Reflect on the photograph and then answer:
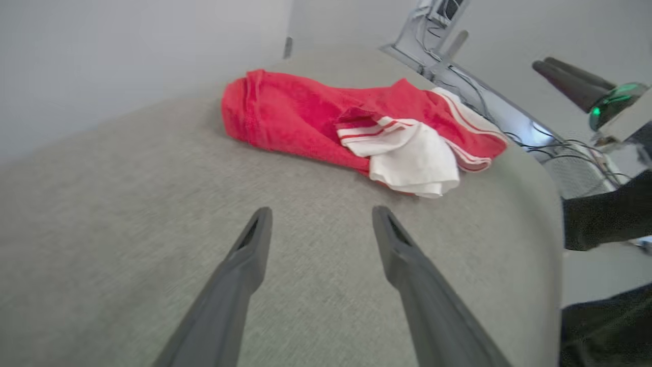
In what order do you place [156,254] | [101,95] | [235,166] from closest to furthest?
[156,254]
[235,166]
[101,95]

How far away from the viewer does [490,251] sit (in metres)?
0.268

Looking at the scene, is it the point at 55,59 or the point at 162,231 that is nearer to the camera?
the point at 162,231

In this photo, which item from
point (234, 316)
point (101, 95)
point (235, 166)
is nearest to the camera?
point (234, 316)

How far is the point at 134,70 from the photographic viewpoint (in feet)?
1.101

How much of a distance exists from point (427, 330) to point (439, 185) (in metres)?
0.201

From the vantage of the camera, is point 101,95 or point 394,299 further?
point 101,95

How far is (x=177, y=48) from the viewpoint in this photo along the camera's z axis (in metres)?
0.363

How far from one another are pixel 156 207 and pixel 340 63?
355 millimetres

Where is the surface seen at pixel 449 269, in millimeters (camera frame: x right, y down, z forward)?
(119, 91, 236)

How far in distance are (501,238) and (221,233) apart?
11.90 inches

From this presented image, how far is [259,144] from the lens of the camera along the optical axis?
0.236 m

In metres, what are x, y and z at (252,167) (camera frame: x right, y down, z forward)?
(-0.066, -0.007, 0.228)

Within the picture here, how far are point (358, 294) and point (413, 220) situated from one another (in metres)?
0.102

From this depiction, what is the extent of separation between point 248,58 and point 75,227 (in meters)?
0.415

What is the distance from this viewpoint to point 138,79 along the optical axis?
1.144 feet

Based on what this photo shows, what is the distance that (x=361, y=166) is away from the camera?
0.258 meters

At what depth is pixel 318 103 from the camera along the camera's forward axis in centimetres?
27.2

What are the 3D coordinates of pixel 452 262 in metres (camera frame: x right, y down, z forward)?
(0.125, 0.086, 0.243)

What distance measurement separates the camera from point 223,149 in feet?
0.764

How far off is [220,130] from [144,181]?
0.271ft

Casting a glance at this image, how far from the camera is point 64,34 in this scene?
0.831 feet
